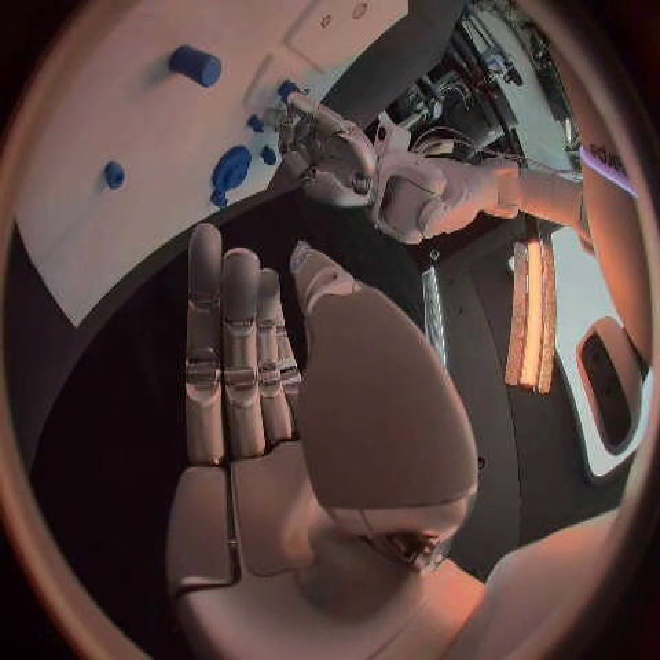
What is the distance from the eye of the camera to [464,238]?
2.106m

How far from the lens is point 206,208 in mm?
229

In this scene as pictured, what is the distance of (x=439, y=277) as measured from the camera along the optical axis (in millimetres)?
2258

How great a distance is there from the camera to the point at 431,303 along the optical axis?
2146 millimetres

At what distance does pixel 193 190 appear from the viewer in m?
0.174

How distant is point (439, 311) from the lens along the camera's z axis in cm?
198.4

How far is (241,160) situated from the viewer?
0.634 feet
